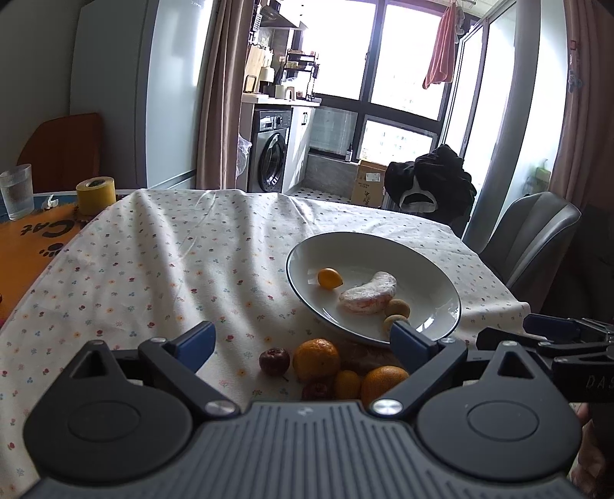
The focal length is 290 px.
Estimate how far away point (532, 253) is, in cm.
77.2
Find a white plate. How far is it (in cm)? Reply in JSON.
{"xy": [430, 269], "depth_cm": 35.6}
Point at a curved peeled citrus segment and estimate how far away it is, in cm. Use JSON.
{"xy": [368, 298], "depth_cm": 29.9}
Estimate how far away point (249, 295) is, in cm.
30.6
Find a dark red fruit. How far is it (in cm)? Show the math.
Position in the image: (274, 362)
Endpoints: (258, 362), (290, 362)
Size in pixels = 290 - 258 = 32 px
Physical size ≈ 2.6 cm
Distance from the camera = focal length * physical size / size in pixels = 290 * 2.6 / 32 = 23.6 cm
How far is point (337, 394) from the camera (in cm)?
21.0
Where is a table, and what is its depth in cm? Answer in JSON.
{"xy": [154, 246], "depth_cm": 34.3}
